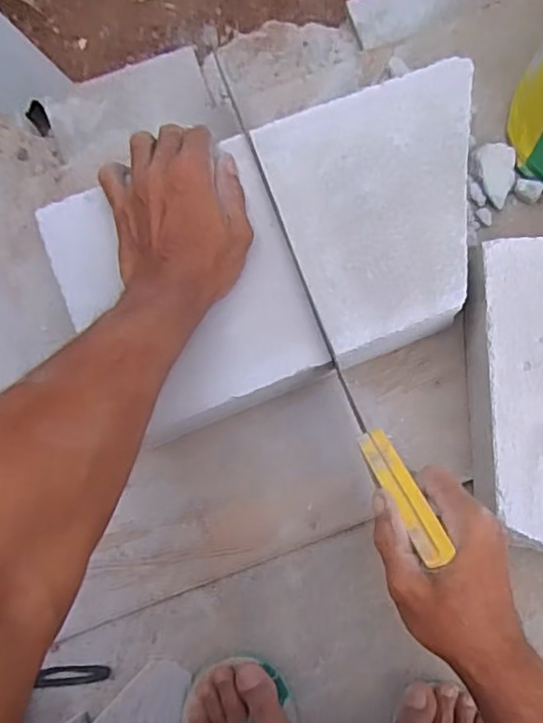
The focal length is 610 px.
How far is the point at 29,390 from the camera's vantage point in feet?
1.127

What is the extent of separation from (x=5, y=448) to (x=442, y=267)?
34.3 centimetres

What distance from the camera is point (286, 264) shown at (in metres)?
0.503

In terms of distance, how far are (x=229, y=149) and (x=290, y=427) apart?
231 mm

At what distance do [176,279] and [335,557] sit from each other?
273 mm

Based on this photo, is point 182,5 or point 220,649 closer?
point 220,649

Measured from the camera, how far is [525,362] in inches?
18.29

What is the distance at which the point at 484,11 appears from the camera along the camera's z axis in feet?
1.963

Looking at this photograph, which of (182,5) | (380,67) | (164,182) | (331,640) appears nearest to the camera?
(164,182)

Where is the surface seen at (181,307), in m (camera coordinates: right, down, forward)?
(-0.058, -0.033, 0.428)

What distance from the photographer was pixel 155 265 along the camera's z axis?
1.520 ft

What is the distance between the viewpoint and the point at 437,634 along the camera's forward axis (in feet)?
1.131

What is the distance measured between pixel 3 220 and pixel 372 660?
1.725 ft

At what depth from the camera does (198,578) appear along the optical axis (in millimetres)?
539

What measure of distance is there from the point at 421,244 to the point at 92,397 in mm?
287

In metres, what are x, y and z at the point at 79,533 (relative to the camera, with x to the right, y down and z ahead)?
(-0.094, 0.087, 0.307)

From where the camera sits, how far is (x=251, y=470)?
54.6 cm

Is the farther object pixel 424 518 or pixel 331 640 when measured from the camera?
pixel 331 640

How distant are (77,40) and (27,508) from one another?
819mm

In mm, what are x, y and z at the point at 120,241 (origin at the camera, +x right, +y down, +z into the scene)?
(-111, -87, 498)

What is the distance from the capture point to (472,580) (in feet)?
1.147

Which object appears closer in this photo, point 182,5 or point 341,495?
point 341,495

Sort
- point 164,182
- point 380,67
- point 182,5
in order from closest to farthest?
point 164,182 < point 380,67 < point 182,5
